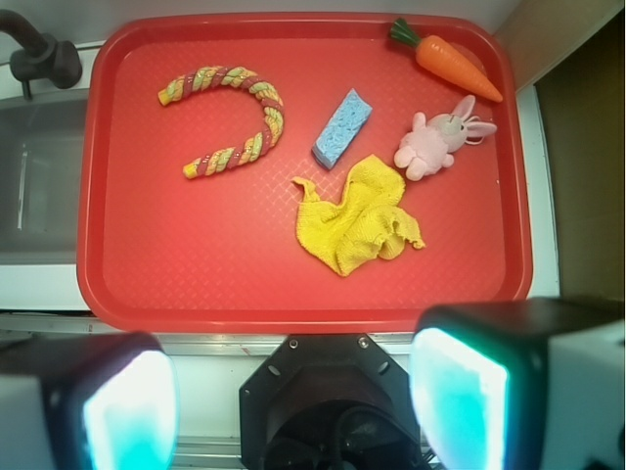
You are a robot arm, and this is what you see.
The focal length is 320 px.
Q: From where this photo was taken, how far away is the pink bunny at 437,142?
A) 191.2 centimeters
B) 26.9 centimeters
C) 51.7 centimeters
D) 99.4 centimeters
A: B
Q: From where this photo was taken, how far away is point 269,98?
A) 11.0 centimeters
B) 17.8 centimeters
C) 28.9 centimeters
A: C
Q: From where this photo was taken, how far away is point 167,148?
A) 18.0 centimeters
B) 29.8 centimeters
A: B
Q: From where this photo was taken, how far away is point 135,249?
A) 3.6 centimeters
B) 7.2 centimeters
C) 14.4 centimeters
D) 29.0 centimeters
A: D
